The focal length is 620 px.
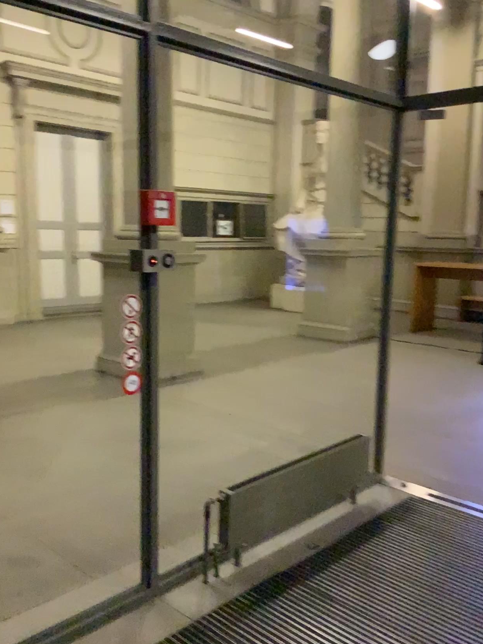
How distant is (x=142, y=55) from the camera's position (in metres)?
2.36

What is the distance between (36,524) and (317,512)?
4.96 ft

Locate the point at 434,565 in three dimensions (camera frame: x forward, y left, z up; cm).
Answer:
(301, -93, -117)

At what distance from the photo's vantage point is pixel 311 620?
255cm

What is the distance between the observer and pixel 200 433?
4764 mm

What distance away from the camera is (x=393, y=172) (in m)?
3.75

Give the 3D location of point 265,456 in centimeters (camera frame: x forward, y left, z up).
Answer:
(457, -17, -99)

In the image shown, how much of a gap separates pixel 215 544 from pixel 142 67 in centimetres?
206

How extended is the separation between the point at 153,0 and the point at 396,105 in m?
1.77

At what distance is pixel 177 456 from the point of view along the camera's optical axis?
4.30 metres

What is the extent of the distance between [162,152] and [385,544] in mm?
2218

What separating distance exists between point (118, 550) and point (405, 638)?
1378mm

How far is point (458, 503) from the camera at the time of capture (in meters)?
3.71

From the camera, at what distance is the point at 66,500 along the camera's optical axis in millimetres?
3569

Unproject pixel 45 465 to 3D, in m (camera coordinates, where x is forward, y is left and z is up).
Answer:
(4.09, 1.30, -0.95)

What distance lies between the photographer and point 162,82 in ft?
7.98

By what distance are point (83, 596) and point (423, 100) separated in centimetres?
317

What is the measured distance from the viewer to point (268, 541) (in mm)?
3098
